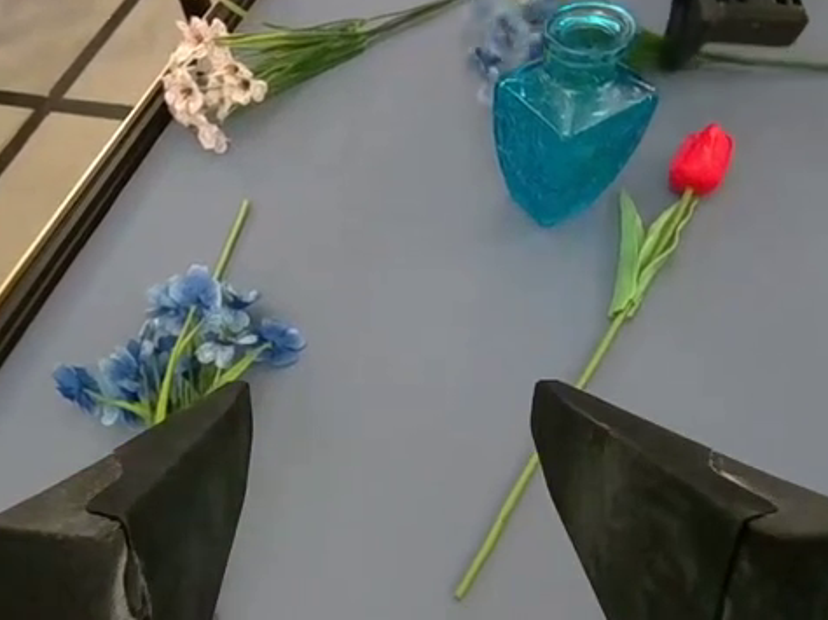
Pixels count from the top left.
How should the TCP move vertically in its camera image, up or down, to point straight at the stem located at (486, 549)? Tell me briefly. Move down in the image.
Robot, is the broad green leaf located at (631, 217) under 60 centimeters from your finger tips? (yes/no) Yes.
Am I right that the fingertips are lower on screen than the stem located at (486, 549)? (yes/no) No.
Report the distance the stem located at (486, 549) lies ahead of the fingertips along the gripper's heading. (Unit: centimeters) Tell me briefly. Roughly 12.9 centimeters.
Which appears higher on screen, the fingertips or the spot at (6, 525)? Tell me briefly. In the image, the fingertips appear higher than the spot at (6, 525).
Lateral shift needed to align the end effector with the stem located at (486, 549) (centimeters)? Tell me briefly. Close to 6.3 centimeters to the right.
